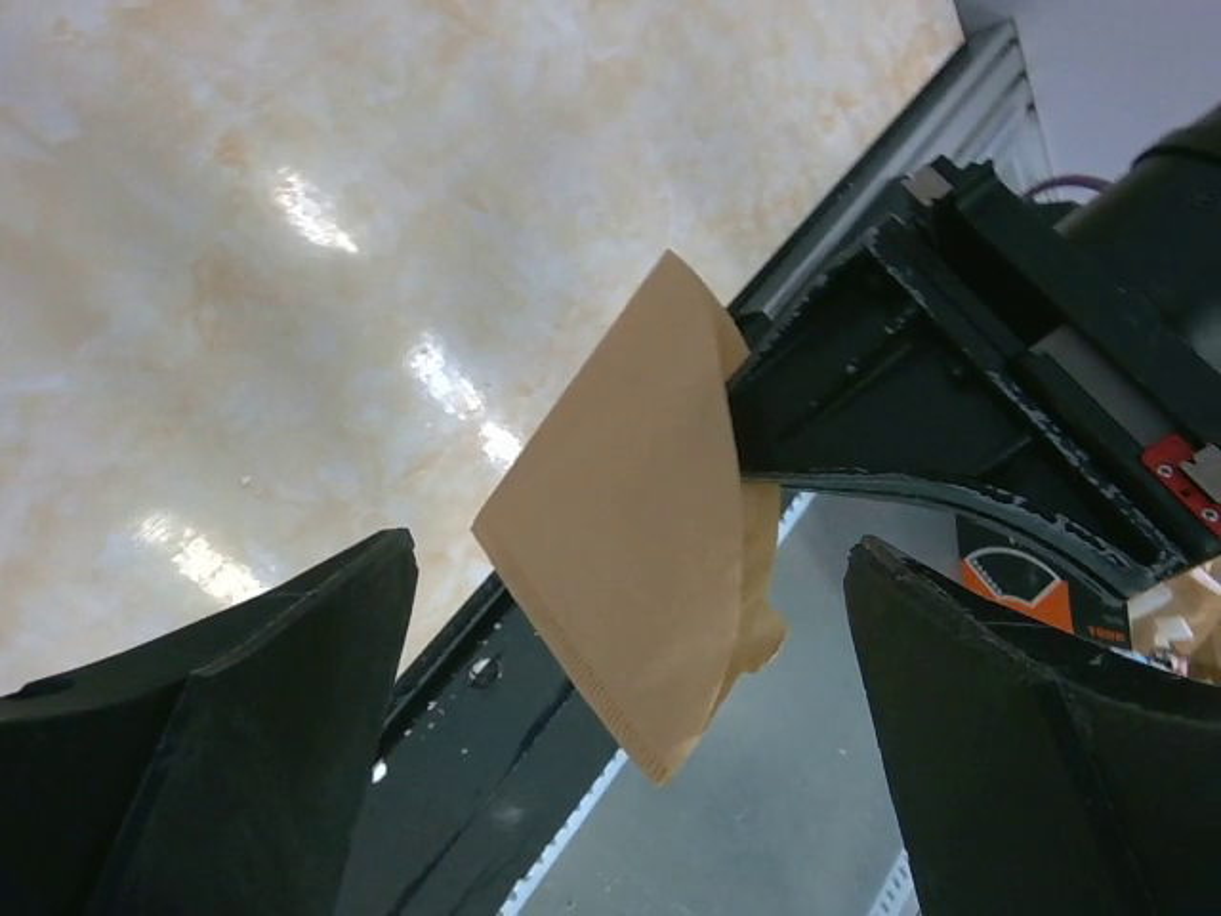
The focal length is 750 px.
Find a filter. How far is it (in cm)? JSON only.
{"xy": [622, 552], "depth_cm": 20.5}
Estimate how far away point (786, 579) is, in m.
0.508
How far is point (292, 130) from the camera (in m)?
0.292
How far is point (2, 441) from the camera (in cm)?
24.7
